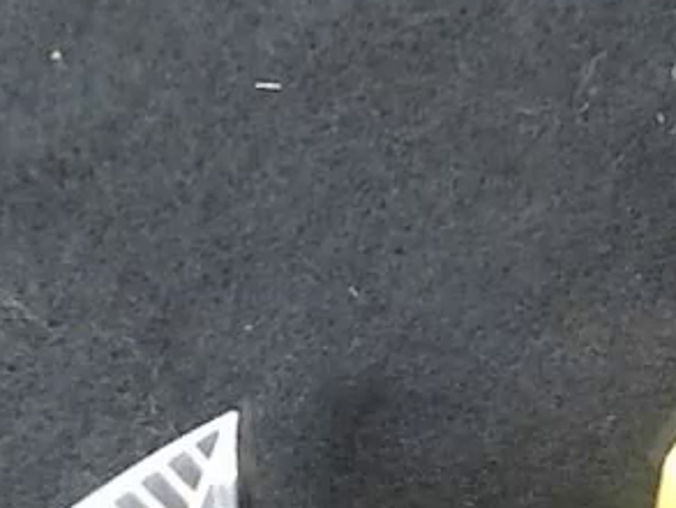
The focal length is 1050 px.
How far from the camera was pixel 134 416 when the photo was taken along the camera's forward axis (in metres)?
0.14

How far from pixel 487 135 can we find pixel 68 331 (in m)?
0.06

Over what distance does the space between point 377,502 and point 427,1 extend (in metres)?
0.07

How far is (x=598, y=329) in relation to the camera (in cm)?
14.7

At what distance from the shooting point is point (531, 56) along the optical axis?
0.467 ft

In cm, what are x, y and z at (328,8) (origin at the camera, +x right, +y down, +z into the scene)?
(-0.1, -3.3, 14.0)

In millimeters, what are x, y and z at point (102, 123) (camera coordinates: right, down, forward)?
(-32, -17, 140)

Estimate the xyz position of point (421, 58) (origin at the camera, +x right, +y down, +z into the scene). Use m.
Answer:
(0.011, -0.026, 0.142)

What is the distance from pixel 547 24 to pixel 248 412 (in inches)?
2.62

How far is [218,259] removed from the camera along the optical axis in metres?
0.14

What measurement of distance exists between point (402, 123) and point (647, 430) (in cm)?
5.5

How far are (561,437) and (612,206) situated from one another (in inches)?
1.30

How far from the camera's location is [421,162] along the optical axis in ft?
0.47

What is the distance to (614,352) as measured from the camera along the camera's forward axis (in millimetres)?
147

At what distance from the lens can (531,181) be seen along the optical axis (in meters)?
0.14

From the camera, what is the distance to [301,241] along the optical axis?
143 mm

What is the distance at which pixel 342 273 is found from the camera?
14.4 cm
